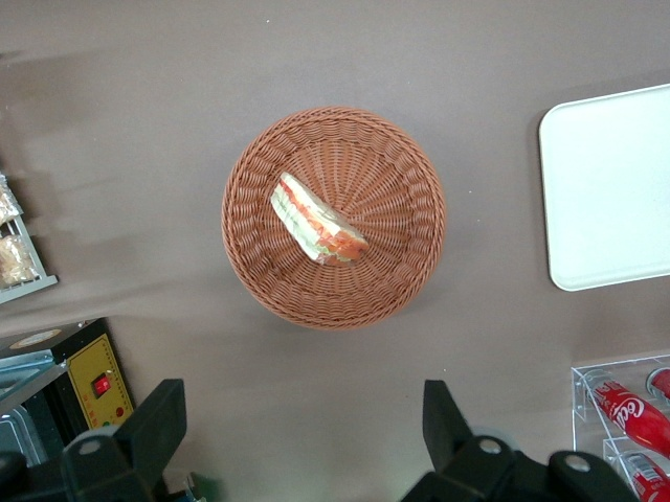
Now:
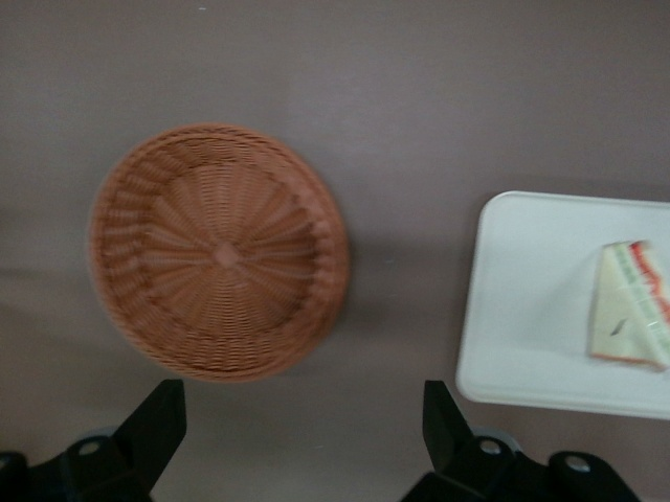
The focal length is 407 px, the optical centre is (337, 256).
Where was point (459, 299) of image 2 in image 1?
[536, 208]
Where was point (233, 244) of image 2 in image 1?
[338, 210]
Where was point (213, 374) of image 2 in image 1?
[351, 322]
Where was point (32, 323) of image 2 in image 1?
[178, 326]
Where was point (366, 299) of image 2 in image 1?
[458, 229]
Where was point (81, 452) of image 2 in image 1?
on the gripper
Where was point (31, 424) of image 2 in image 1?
[195, 414]
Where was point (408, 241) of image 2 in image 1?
[482, 170]
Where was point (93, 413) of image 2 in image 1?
[245, 392]
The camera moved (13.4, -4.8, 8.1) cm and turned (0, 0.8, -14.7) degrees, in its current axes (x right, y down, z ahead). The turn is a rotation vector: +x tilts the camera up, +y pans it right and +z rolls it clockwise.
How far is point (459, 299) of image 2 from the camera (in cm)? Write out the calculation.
Match in image 1: (536, 208)
Lens distortion: small
Corrected for the turn = (536, 208) rotated by (0, -0.8, 14.7) degrees = (535, 259)
Disparity in x = 535 - 459 = 76 px
Pixels from centre = 535 - 337 = 198 px
Depth = (focal length · move right - pixels from centre · move ahead) / disparity = (407 · 13.4 - 198 · 8.1) / 76 = (5453.8 - 1603.8) / 76 = 3850 / 76 = 50.7 cm
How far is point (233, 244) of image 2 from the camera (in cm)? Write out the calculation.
Match in image 1: (338, 210)
Lens distortion: small
Corrected for the turn = (338, 210) rotated by (0, -0.8, 14.7) degrees = (344, 211)
Disparity in x = 344 - 233 = 111 px
Pixels from centre = 344 - 337 = 7 px
Depth = (focal length · move right - pixels from centre · move ahead) / disparity = (407 · 13.4 - 7 · 8.1) / 111 = (5453.8 - 56.7) / 111 = 5397.1 / 111 = 48.6 cm
